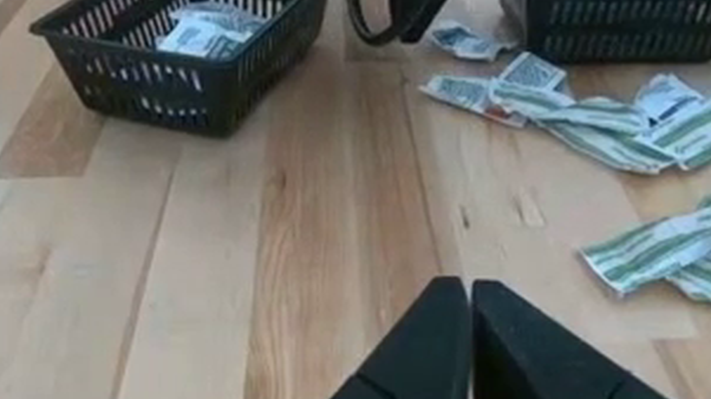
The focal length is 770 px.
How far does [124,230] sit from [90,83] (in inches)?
4.11

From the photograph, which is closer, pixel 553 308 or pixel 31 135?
pixel 553 308

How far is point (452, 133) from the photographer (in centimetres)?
41.1

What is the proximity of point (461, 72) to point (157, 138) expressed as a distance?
18.6 cm

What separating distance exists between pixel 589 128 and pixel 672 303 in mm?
130

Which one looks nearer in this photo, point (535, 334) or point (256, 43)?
point (535, 334)

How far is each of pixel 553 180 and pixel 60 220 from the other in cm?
23.7

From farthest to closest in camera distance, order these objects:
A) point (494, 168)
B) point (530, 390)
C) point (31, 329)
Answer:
point (494, 168) → point (31, 329) → point (530, 390)

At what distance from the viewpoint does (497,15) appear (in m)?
0.53

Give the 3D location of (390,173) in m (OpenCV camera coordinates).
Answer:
(0.019, -0.013, 0.381)

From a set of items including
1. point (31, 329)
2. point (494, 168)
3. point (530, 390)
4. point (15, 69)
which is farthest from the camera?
point (15, 69)

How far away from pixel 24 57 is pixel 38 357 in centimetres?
26.5

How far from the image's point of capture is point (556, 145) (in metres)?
0.40

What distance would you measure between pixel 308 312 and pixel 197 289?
48mm

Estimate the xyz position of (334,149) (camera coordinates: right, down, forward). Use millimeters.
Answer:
(-10, -26, 399)

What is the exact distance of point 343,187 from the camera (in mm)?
372

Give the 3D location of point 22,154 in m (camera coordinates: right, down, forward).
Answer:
(-0.169, -0.023, 0.395)

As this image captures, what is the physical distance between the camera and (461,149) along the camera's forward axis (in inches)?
15.74

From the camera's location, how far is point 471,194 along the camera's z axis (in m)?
0.37

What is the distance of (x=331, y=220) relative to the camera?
35.2cm

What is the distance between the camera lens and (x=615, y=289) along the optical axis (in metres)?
0.31

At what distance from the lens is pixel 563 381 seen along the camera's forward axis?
7.1cm

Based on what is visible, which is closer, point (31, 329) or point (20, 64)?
point (31, 329)
